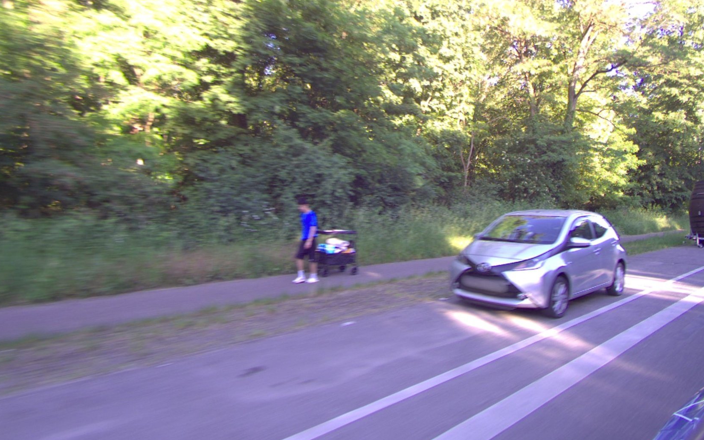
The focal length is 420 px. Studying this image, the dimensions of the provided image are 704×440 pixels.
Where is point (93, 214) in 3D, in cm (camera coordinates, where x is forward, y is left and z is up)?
(837, 516, 12)

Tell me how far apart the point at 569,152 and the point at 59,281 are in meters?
22.9

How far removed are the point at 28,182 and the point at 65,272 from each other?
3012mm

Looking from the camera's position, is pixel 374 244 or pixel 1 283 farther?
pixel 374 244

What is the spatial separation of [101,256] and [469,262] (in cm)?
641

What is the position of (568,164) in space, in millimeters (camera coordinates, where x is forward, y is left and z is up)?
(25275, -12876, 3174)

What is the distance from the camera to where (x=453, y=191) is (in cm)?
2088

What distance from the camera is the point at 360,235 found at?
11.5 metres

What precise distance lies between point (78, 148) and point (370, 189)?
27.6 ft

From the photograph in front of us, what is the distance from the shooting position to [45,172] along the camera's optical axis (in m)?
7.99

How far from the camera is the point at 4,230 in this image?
666cm

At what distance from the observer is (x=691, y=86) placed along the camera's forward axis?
34.1 metres

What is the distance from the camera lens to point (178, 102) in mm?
11367

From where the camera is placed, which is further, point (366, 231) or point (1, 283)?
point (366, 231)

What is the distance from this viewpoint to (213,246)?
9162 millimetres

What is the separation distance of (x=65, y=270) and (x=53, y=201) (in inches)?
107

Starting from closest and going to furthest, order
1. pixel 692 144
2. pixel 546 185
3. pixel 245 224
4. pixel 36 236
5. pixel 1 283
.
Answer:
pixel 1 283, pixel 36 236, pixel 245 224, pixel 546 185, pixel 692 144

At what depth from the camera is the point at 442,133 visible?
2136 centimetres

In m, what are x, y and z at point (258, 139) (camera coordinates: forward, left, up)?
(12.80, 2.85, 2.36)

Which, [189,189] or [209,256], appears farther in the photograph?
[189,189]

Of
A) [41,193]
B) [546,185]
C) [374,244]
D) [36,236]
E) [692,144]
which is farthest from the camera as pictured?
[692,144]

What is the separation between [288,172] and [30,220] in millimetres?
5821

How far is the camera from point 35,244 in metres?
6.78
